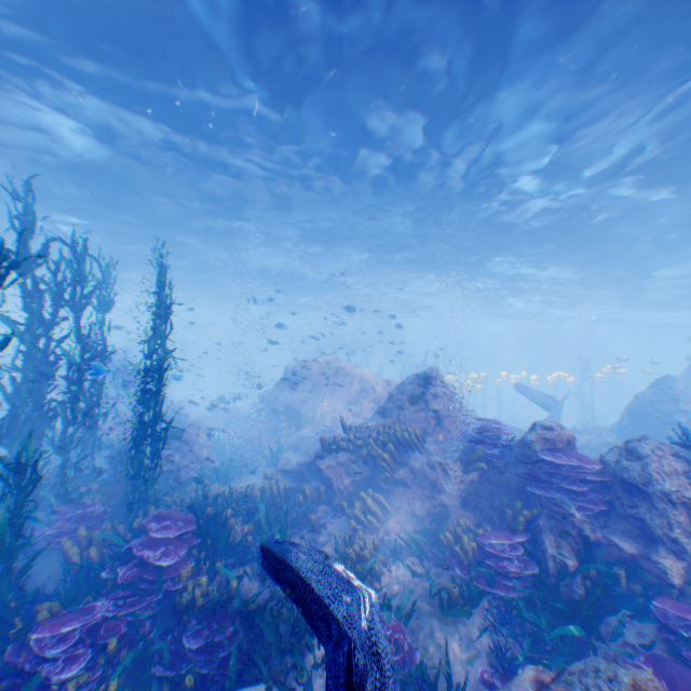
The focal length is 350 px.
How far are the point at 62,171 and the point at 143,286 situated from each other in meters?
21.5

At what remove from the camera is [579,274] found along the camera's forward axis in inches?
1016

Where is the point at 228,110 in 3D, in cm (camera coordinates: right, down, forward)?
(-378, -758, 1115)

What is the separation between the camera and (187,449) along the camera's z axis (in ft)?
52.3

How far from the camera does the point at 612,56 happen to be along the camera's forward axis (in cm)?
882

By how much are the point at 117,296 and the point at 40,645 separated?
4274 cm

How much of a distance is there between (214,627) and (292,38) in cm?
1254

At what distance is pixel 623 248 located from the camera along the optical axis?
68.1 feet

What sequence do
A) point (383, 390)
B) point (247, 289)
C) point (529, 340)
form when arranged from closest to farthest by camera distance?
point (383, 390)
point (247, 289)
point (529, 340)

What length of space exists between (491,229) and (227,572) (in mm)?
19278

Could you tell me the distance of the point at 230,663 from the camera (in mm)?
4949

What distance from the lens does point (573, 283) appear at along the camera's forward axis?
2797cm

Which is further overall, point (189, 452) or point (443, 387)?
point (189, 452)

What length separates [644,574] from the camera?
17.5 ft

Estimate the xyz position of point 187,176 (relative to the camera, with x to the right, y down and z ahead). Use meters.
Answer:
(-6.86, -7.32, 14.98)

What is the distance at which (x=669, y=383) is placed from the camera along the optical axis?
53.2 feet

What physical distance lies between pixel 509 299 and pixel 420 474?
1196 inches

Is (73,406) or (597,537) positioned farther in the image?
(73,406)

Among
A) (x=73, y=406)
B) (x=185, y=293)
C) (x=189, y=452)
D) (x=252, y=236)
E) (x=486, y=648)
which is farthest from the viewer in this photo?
(x=185, y=293)

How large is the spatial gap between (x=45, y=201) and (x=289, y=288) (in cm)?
1862

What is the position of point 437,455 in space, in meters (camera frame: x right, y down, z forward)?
(2.22, 2.64, 8.32)

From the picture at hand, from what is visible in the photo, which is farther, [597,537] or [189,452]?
[189,452]

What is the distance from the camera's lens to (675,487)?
5777mm
